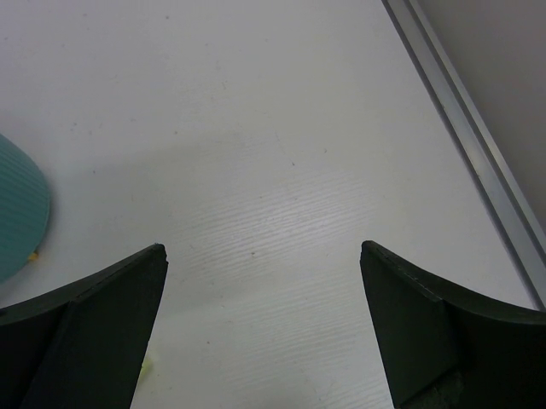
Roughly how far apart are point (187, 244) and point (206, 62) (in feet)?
0.68

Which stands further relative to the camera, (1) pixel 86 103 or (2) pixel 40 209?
(1) pixel 86 103

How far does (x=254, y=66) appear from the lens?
0.38m

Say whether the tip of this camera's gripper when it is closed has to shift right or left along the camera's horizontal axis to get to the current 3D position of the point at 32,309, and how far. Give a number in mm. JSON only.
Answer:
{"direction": "left", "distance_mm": 52}

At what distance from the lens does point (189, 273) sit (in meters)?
0.30

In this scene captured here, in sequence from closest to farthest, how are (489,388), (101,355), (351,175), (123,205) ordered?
(489,388) < (101,355) < (123,205) < (351,175)

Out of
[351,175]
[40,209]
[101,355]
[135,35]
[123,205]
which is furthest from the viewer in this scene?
[135,35]

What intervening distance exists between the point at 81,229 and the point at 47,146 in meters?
0.10

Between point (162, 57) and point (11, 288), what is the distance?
0.887 ft

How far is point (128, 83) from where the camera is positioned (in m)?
0.36

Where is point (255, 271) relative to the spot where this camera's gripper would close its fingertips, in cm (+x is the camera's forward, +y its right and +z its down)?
(15.7, -1.2, 3.9)

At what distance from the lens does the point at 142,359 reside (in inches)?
4.83

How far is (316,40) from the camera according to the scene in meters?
0.39

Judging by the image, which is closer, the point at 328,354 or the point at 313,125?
the point at 328,354

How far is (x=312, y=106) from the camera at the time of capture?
365mm

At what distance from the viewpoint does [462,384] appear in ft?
0.23

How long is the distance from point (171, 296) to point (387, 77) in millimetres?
329

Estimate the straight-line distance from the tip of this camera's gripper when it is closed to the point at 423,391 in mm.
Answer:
81

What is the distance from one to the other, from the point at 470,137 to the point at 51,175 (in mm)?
438

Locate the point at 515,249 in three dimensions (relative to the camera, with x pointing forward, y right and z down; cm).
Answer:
(33.4, 24.1, 4.2)

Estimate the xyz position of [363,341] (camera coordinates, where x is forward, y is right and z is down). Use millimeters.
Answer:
(295, 78, 118)

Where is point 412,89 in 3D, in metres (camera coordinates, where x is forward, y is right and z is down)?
(0.382, 0.157, -0.135)

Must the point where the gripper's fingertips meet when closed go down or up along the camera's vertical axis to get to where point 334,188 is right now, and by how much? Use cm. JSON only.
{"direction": "up", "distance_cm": 3.7}

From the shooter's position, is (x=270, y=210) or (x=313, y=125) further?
(x=313, y=125)

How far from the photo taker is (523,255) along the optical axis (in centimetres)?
33.3

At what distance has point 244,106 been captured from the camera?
359 millimetres

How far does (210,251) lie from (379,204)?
0.17 m
